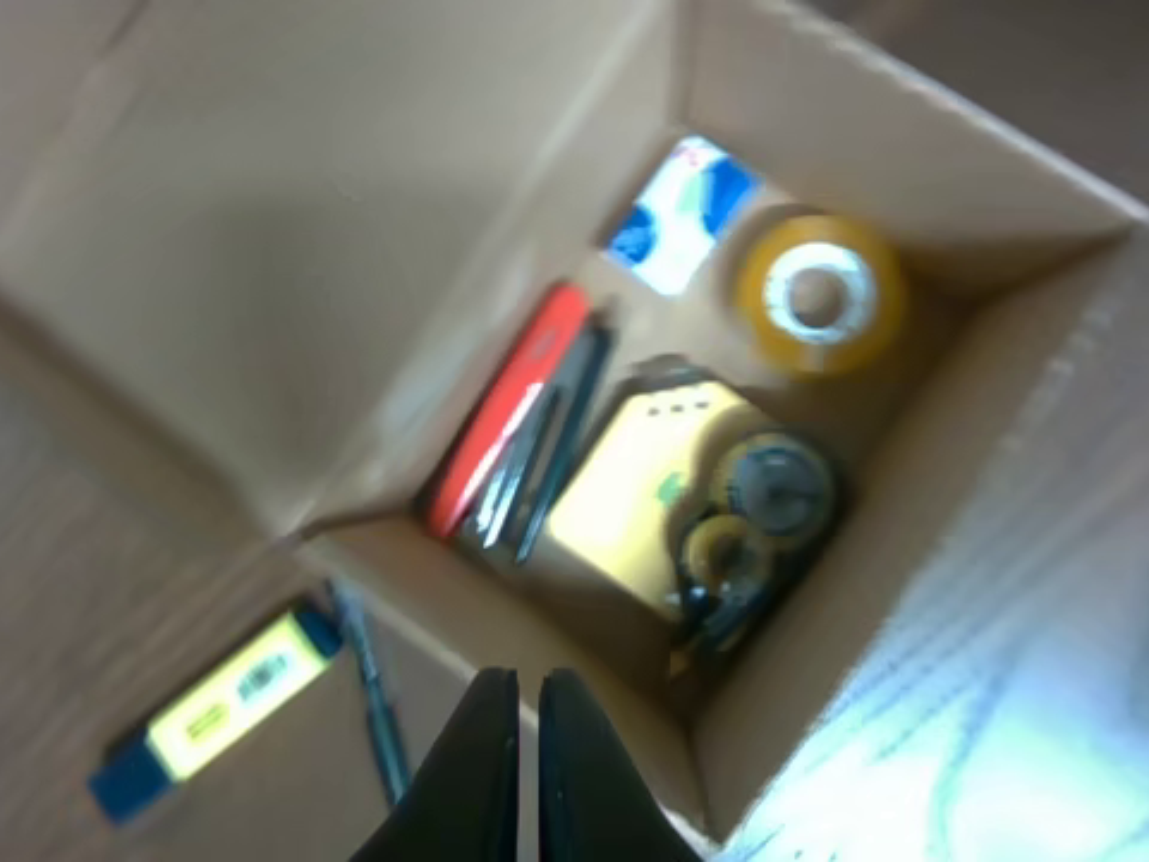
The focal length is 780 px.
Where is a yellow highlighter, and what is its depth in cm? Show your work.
Pixel: (247, 686)
Endpoints: (100, 803), (330, 622)
Apparent span = √((330 − 100)² + (803 − 622)²) = 293 px
Actual span ≈ 11.7 cm
Depth = focal length × actual span / apparent span = 780 × 11.7 / 293 = 31.1 cm
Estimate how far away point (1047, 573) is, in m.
0.272
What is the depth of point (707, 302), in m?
0.285
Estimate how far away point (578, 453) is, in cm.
28.5
